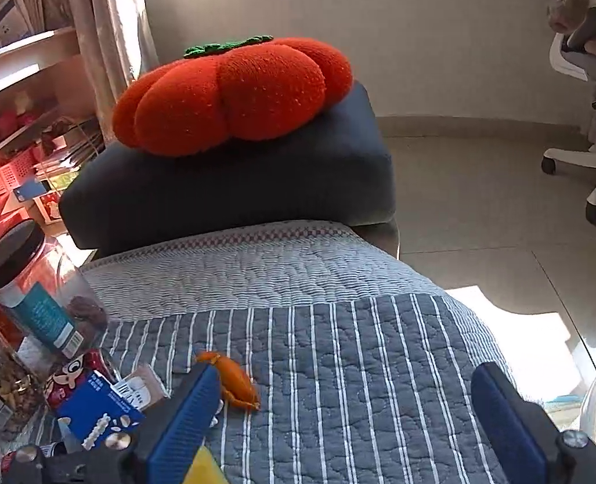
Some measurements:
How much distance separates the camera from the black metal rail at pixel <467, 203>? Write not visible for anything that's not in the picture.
not visible

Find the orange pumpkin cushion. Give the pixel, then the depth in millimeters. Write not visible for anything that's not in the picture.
<232, 93>, 379mm

